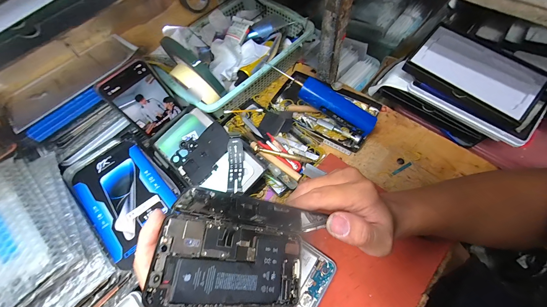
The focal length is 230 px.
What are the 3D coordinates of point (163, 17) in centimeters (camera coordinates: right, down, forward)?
(-19.3, -23.9, 40.2)

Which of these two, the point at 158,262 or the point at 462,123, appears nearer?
the point at 158,262

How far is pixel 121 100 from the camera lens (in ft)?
1.063

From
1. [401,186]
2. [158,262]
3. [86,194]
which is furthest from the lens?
[401,186]

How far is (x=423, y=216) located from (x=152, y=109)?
0.397 metres

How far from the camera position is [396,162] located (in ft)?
1.217

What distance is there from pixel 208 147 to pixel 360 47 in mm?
478

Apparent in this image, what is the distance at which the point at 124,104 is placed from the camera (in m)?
0.329

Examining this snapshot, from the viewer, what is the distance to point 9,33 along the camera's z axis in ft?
0.750

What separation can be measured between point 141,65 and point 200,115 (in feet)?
0.353

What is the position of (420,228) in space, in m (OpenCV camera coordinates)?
(0.163, 0.084, 0.255)

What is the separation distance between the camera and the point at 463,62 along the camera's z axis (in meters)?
0.355

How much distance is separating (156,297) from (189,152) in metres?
0.220

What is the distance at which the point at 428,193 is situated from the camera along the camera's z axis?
0.277m

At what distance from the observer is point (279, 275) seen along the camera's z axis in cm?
22.7

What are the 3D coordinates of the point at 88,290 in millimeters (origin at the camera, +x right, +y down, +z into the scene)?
(-191, 142, 238)

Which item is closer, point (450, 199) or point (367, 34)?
point (450, 199)

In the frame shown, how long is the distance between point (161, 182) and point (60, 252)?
0.117 metres

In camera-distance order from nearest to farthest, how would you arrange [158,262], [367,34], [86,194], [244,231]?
[158,262]
[244,231]
[86,194]
[367,34]

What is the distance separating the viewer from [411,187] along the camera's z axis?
0.350m

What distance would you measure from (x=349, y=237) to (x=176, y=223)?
143mm

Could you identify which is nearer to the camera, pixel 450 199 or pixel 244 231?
pixel 244 231

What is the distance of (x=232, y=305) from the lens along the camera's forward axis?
0.645 ft
